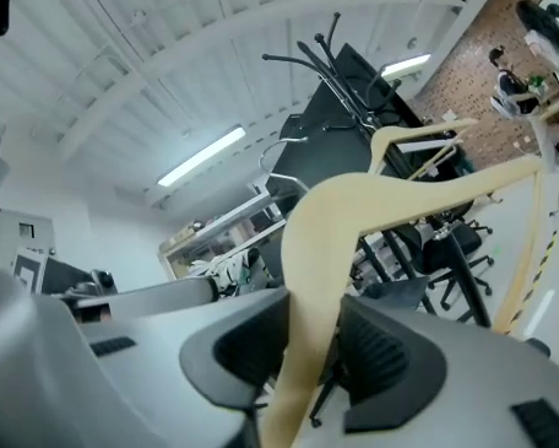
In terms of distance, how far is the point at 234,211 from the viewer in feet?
7.829

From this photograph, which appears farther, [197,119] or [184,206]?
[184,206]

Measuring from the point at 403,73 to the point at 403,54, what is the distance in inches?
22.69

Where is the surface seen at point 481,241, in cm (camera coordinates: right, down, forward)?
(140.1, 18.8, 85.6)

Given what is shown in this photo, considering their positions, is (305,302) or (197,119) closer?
(305,302)

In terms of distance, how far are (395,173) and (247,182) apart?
10.252 ft

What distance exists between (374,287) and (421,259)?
0.569 metres

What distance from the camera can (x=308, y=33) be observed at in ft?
4.449

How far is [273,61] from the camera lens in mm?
1618

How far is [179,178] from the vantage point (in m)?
2.908

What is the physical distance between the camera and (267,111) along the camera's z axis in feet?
7.916

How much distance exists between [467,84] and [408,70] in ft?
3.968

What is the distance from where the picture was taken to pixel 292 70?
183.3 centimetres

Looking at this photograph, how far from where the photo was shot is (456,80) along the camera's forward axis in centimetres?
176.7

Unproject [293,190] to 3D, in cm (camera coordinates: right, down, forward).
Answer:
(9.2, -22.2, 123.1)

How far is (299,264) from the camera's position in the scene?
0.367 ft

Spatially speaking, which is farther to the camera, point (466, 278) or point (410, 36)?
point (410, 36)
